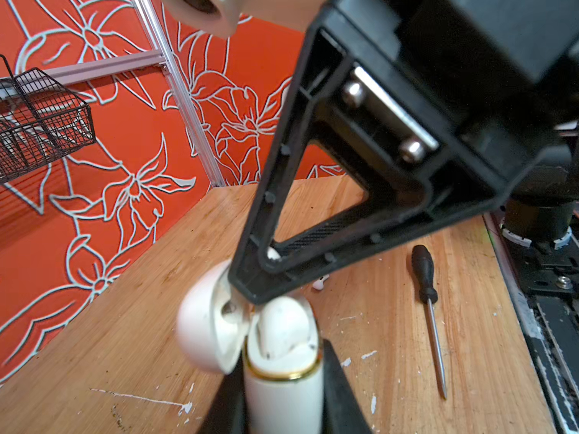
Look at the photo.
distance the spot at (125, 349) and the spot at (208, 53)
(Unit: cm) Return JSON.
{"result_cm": 68.5}

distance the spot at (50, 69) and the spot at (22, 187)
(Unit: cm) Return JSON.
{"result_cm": 22.7}

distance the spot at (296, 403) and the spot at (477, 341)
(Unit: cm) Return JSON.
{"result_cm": 30.5}

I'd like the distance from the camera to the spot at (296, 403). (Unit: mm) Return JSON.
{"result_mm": 63}

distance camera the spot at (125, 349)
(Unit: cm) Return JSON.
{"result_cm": 40.9}

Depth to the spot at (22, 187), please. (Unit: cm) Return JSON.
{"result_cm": 46.6}

